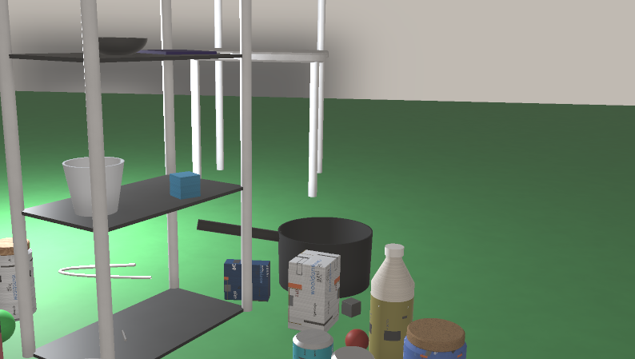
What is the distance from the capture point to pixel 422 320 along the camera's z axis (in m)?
0.938

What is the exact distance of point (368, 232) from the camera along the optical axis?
4.647ft

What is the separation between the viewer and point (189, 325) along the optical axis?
117.6 cm

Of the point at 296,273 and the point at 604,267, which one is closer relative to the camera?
the point at 296,273

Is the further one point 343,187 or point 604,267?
point 343,187

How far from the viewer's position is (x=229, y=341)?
3.702 feet

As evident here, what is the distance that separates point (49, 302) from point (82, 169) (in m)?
0.441

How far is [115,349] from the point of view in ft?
3.543

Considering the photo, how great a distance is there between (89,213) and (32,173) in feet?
5.180

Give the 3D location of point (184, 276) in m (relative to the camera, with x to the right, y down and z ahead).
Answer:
(-0.288, 0.210, 1.426)

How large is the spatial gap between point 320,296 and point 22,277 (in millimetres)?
483

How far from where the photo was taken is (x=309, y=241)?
58.53 inches

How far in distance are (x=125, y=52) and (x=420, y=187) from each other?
147.4 centimetres

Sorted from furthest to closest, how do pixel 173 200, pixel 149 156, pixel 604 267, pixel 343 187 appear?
1. pixel 149 156
2. pixel 343 187
3. pixel 604 267
4. pixel 173 200

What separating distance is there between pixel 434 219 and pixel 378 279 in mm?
913

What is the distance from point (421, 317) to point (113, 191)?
613mm

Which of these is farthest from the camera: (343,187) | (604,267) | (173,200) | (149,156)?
(149,156)

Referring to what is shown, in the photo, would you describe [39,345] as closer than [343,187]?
Yes

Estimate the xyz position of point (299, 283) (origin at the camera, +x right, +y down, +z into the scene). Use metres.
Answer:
(-0.032, 0.183, 1.156)

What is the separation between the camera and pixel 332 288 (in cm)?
117.3

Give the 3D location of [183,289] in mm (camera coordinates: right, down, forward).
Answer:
(-276, 226, 1356)

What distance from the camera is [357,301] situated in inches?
48.90

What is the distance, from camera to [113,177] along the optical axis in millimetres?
986
